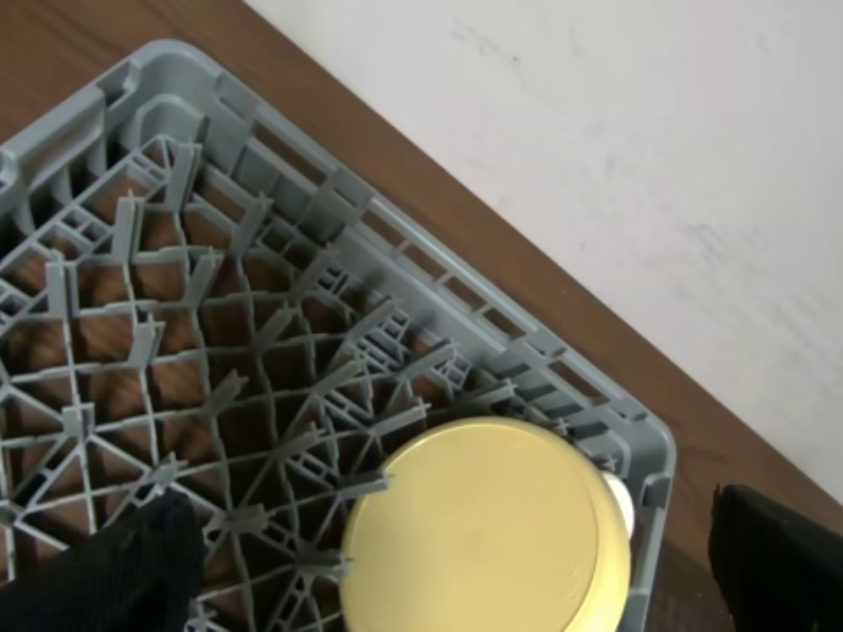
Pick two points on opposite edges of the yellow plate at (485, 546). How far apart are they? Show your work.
Real size ≈ 17.0 cm
Edges: (348, 524), (622, 524)
Size in the image = 622 - 348 = 274 px
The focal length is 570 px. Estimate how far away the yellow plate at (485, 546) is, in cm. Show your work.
Distance = focal length · real size / size in the image = 570 · 17.0 / 274 = 35.4 cm
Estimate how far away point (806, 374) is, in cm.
60.6
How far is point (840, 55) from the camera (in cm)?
38.5
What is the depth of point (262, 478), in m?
0.380
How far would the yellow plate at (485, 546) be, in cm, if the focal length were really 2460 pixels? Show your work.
Distance = focal length · real size / size in the image = 2460 · 17.0 / 274 = 152.6 cm
